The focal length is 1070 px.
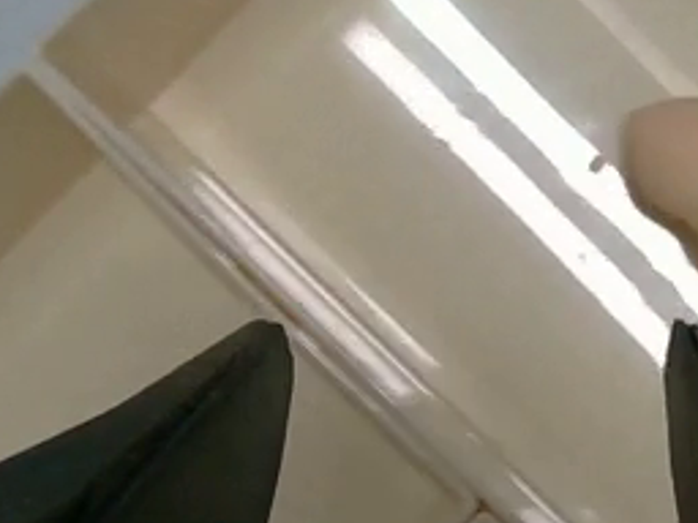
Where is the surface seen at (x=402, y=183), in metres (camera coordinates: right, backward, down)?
(0.016, -0.315, -0.023)

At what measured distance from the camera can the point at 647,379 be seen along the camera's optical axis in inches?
11.73

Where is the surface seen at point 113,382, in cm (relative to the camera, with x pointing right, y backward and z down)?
(-6.7, -32.5, 3.5)

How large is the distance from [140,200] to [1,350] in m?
0.059

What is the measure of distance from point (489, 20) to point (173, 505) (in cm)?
23.5

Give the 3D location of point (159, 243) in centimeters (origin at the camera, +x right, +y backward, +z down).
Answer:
(-5.4, -32.4, -0.5)

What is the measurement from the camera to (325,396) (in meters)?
0.314

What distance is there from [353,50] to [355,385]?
11.7 cm

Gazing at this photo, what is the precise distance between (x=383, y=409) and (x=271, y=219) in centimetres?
9.5

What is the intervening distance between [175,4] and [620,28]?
0.126 metres

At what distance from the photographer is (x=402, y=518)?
12.11 inches

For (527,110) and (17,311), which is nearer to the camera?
(527,110)

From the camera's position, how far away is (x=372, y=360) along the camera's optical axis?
24.9 centimetres

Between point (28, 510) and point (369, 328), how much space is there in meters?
0.227

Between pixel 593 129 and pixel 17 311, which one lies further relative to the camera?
pixel 17 311

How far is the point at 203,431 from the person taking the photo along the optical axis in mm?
114

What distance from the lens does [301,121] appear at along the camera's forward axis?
321 millimetres

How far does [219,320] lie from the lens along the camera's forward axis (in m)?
0.320

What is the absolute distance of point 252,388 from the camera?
13.3 cm

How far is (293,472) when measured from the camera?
0.314 metres
